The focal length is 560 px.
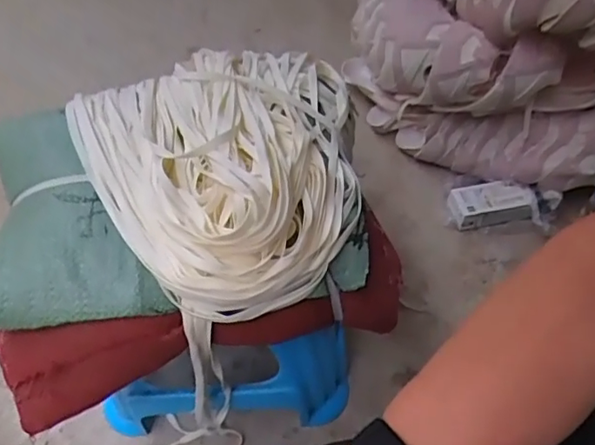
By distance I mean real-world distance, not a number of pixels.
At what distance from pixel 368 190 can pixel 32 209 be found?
0.611m

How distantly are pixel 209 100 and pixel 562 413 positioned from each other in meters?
0.385

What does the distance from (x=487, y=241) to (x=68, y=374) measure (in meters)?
0.650

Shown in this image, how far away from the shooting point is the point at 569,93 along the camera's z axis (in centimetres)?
80.9

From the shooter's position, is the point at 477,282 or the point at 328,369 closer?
the point at 328,369

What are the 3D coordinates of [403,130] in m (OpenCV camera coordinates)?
(0.182, -0.158, 0.966)

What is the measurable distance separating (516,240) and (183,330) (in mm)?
608

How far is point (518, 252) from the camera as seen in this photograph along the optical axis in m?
0.876

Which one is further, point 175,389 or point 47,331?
point 175,389

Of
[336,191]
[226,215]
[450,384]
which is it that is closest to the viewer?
[450,384]

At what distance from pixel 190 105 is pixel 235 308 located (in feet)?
0.666

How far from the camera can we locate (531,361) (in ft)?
0.936

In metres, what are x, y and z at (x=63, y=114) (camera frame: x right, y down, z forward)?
(-0.227, -0.105, 0.543)

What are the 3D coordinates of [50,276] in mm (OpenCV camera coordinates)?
(-200, 44, 455)

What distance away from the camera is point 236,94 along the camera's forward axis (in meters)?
0.524

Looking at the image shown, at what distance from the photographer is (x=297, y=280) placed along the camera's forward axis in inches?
18.15

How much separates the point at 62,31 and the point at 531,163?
2.770 feet

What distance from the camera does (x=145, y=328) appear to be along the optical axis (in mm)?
466

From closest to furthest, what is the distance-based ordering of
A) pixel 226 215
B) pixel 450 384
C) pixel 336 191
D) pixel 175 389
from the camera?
pixel 450 384 < pixel 226 215 < pixel 336 191 < pixel 175 389

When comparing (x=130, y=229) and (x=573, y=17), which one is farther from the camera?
(x=573, y=17)

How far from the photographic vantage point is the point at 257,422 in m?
0.706

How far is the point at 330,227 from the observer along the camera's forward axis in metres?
0.481

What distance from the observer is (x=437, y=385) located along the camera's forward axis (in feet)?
0.987
